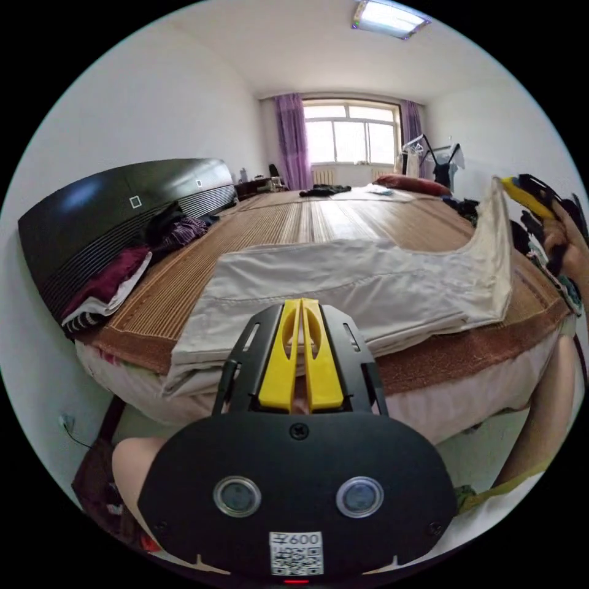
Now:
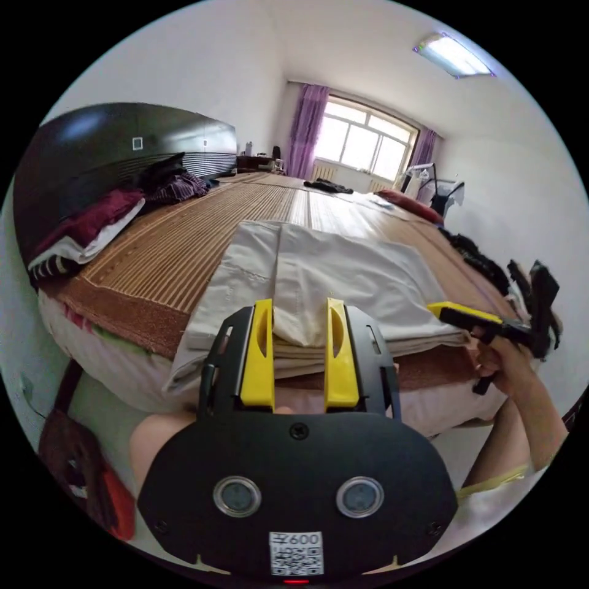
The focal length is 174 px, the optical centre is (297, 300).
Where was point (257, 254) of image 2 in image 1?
[234, 280]
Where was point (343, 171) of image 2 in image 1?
[342, 169]
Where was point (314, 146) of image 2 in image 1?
[306, 154]
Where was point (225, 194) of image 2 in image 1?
[223, 228]
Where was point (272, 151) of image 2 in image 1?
[269, 170]
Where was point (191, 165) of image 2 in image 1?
[192, 207]
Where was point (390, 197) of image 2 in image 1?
[388, 182]
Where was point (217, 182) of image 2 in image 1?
[217, 217]
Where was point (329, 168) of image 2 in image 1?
[327, 170]
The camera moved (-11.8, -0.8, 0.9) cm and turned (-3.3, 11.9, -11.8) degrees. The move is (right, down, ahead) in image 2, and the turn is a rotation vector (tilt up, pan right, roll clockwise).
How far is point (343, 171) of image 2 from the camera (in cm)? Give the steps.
In image 1: (342, 169)
Lens distortion: too large to triangulate
Depth by eye ≈ 363.3 cm
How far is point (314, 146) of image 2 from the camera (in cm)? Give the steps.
In image 1: (306, 154)
Lens distortion: too large to triangulate
Depth by eye ≈ 323.9 cm
